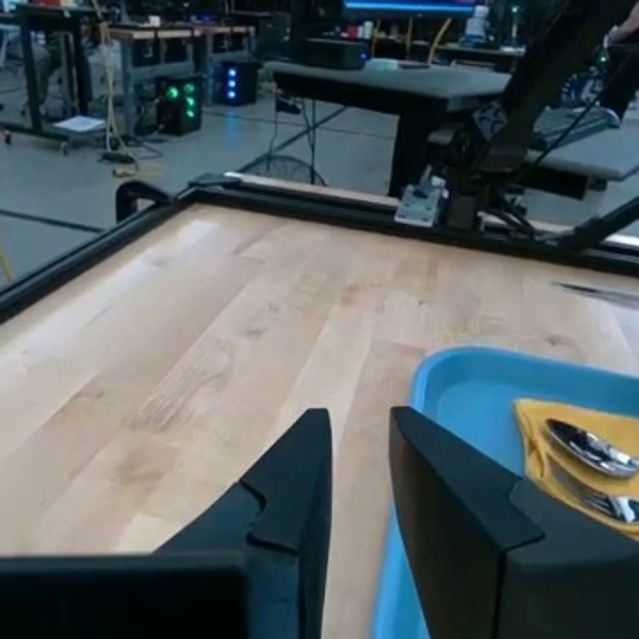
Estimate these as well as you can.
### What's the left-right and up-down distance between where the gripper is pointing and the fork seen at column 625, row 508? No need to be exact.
Needs 19 cm right and 17 cm down to point at the fork seen at column 625, row 508.

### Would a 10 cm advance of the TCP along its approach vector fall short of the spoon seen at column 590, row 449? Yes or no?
yes

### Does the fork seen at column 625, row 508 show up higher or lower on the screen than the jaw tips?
In the camera image, the fork seen at column 625, row 508 appears lower than the jaw tips.

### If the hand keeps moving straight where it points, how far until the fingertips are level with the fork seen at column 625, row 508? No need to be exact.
The fork seen at column 625, row 508 is 20 cm ahead.

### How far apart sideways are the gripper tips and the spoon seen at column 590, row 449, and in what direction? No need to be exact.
Should be 18 cm right.

